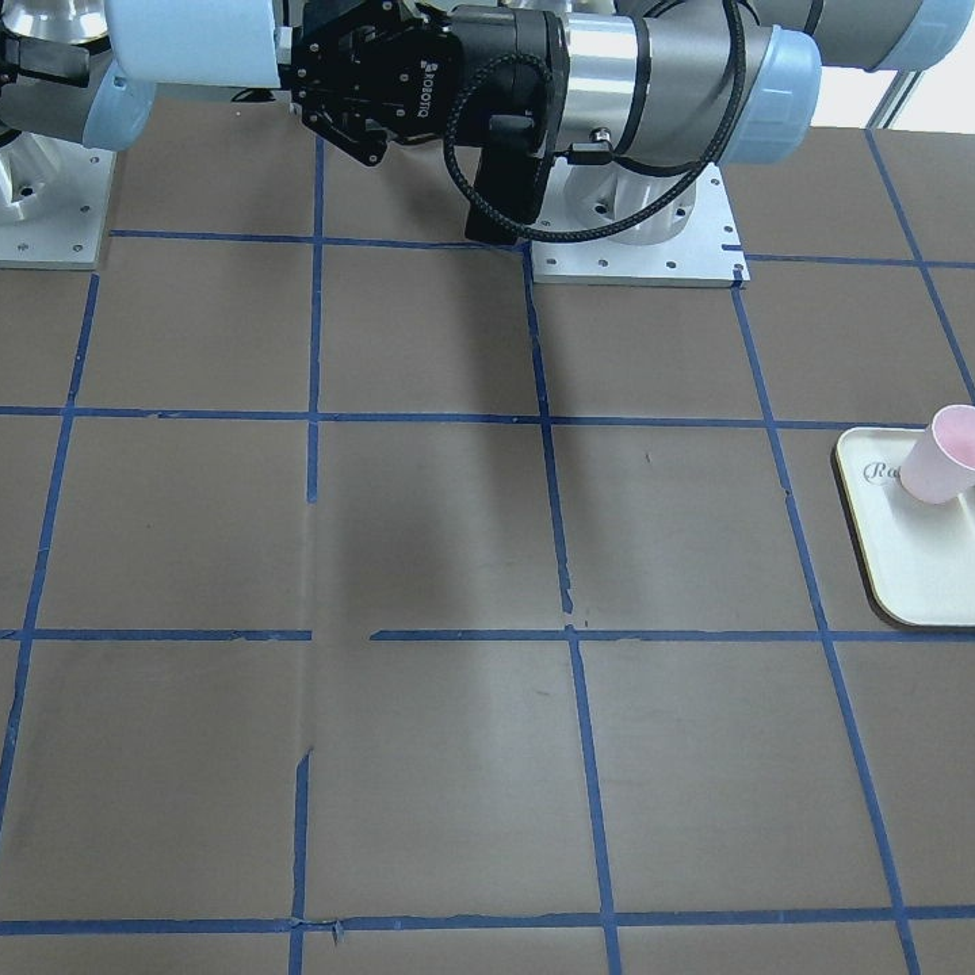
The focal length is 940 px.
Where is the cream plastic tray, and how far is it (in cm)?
(956, 562), 91.4 cm
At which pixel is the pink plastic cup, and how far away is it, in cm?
(960, 443), 93.6 cm
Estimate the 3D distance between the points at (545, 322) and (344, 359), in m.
0.230
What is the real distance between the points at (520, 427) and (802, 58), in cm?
49.3
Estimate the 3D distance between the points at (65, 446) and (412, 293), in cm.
40.8
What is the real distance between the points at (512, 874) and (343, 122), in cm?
57.9
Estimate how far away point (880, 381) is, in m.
1.028
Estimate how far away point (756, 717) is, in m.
0.835
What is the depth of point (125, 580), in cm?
86.8
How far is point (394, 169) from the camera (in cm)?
114.4
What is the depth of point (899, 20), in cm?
58.6
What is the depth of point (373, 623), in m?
0.863
